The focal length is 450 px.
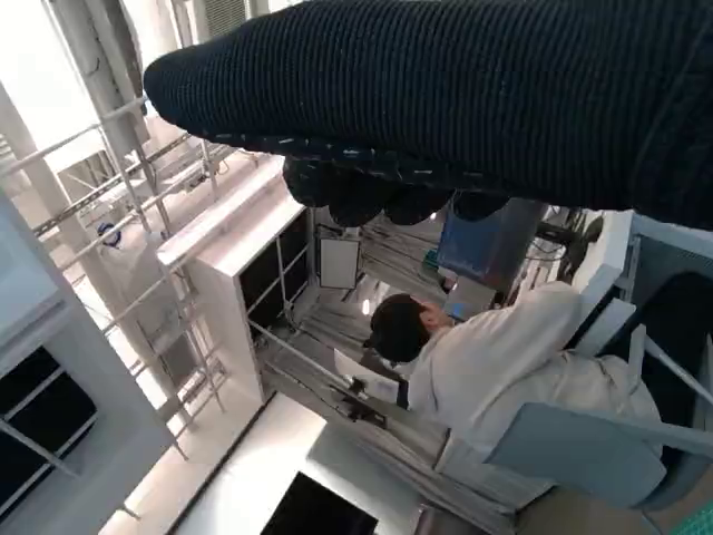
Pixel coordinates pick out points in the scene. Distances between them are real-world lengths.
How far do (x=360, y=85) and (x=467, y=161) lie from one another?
2.0cm

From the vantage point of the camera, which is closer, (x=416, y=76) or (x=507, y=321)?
(x=416, y=76)

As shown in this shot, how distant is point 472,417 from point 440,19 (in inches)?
45.34

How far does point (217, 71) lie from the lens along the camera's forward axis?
7.8 centimetres

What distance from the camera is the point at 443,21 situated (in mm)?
63

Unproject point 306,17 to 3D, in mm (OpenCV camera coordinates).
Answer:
(-8, -40, 72)

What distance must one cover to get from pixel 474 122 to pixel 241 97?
4.0 cm

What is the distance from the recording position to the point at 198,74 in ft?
0.261

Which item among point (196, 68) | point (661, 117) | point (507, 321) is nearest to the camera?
point (661, 117)

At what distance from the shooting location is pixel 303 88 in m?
0.072

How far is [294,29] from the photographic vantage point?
2.81 inches

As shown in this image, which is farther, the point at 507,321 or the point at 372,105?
the point at 507,321

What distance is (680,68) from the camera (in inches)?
2.03

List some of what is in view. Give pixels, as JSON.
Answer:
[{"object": "seated person", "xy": [490, 358]}]

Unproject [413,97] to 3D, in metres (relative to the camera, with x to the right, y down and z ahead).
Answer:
(0.009, -0.025, 0.066)

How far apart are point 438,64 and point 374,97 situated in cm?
1.0

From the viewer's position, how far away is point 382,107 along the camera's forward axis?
68mm

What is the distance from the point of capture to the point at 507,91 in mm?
61
